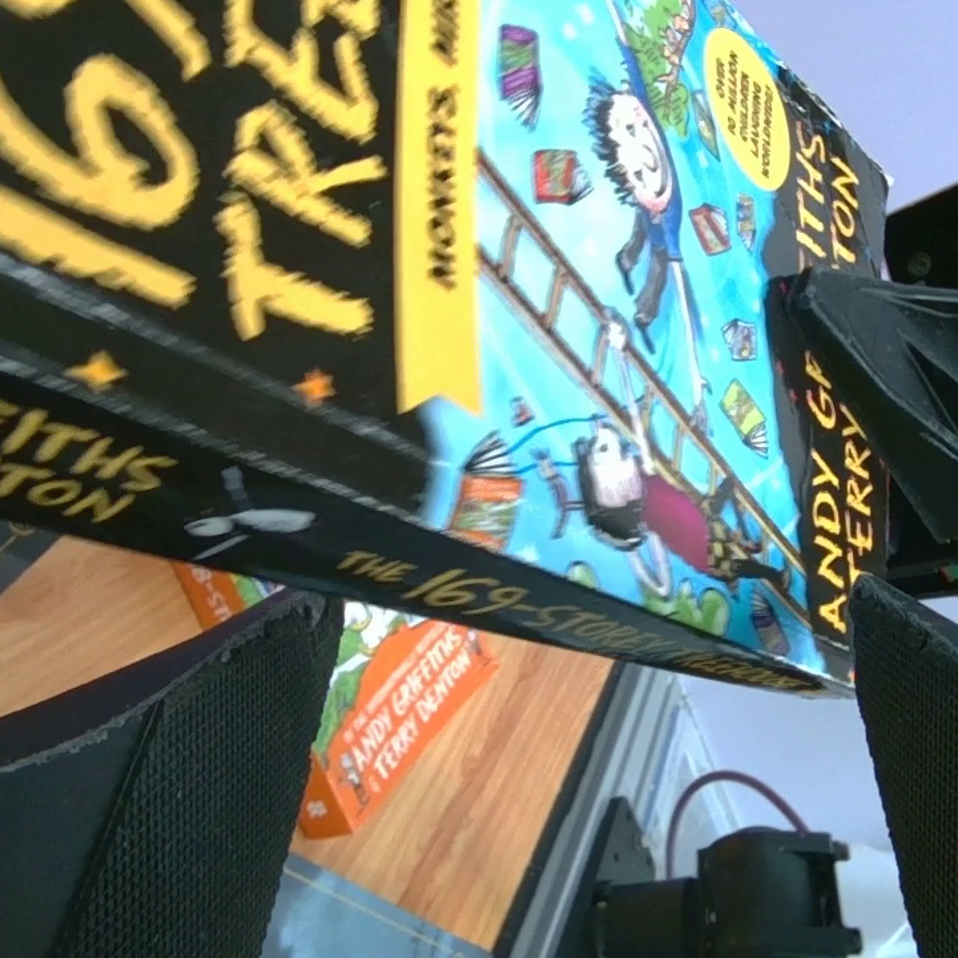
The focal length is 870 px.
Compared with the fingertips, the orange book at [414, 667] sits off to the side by 8.1 centimeters to the left.
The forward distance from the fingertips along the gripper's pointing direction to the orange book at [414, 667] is 10.5 centimeters.
